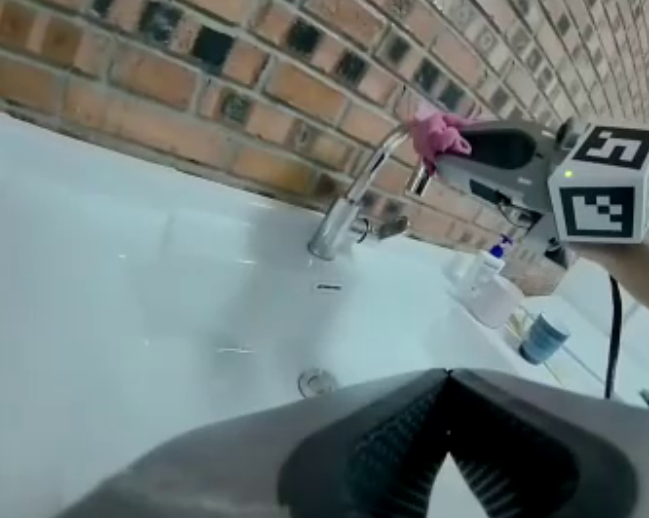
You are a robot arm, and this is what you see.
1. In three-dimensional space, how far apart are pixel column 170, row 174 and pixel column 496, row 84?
57.6 centimeters
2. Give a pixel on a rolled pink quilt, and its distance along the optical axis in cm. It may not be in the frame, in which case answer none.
none
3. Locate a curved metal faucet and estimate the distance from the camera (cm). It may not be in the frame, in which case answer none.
column 355, row 187, 42.9 centimeters
